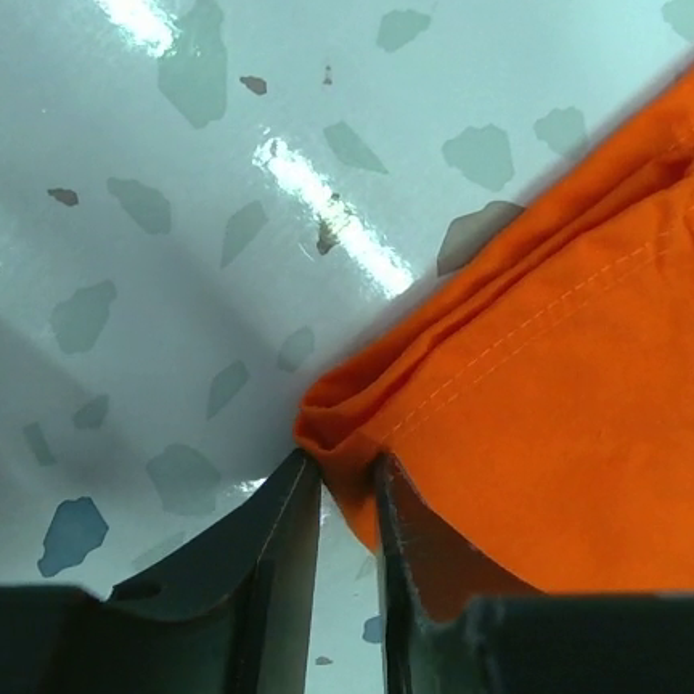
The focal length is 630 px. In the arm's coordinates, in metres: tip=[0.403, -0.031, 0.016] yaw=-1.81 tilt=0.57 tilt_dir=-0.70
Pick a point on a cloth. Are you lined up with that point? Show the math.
Cloth: at (635, 404)
Where the gripper would land: (340, 456)
Gap right in the image ≈ 0.082 m
Gap up in the image ≈ 0.006 m
Image right, in the arm's axes = (cos(yaw), sin(yaw)) = (cos(-1.81), sin(-1.81)) = (-0.237, -0.972)
Image up, in the arm's axes = (-sin(yaw), cos(yaw)) = (0.972, -0.237)
Move = gap right × image right + gap up × image up = 0.082 × (-0.237, -0.972) + 0.006 × (0.972, -0.237) = (-0.014, -0.081) m
Target = tip + move = (0.403, -0.031) + (-0.014, -0.081) = (0.389, -0.112) m
Distance to move = √((-0.014)² + (-0.081)²) = 0.082 m
Lined up (within 0.02 m)? 0.082 ≥ 0.02, so no
